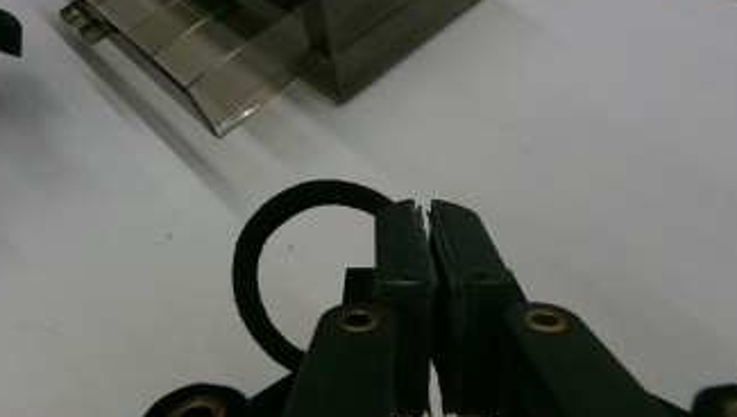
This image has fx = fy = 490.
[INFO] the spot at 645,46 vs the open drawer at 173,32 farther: the open drawer at 173,32
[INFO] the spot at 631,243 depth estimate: 8.3 in
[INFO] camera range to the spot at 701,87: 10.0 in
